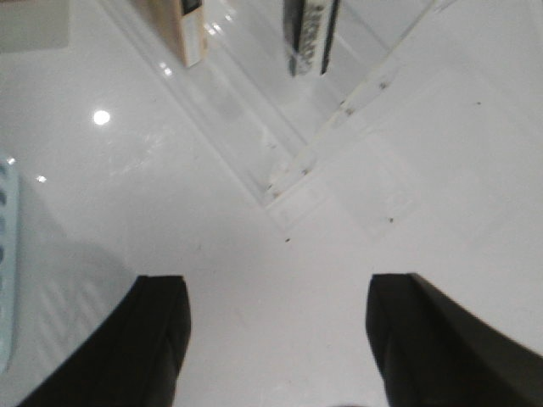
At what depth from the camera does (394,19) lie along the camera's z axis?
415 mm

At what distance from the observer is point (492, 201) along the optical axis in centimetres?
36.1

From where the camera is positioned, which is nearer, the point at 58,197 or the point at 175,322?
the point at 175,322

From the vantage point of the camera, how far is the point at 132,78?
14.74 inches

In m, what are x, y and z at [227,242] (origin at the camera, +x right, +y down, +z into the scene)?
(-0.033, 0.039, 0.333)

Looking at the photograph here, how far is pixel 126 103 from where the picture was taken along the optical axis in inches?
14.43

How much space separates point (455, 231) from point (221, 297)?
7.83 inches

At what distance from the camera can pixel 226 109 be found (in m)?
0.371

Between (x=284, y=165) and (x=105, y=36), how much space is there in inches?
8.05

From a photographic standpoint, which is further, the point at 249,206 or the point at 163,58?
the point at 163,58

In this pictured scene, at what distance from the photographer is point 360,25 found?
410 millimetres

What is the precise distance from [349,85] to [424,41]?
92mm

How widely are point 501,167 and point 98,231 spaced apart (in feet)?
1.133

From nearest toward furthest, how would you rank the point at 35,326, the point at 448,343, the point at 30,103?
the point at 448,343
the point at 35,326
the point at 30,103

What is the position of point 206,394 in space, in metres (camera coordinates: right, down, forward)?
(-0.044, 0.142, 0.298)

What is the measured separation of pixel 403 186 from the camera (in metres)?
0.359

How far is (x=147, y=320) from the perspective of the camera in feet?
0.300

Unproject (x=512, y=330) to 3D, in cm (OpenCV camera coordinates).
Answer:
(19.0, 10.6, 32.7)

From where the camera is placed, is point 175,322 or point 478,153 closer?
point 175,322

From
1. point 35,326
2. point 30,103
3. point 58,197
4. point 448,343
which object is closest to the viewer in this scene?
point 448,343

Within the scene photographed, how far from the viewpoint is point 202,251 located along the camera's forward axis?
329 mm

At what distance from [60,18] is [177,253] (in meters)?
0.248

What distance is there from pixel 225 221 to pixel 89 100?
0.160 metres
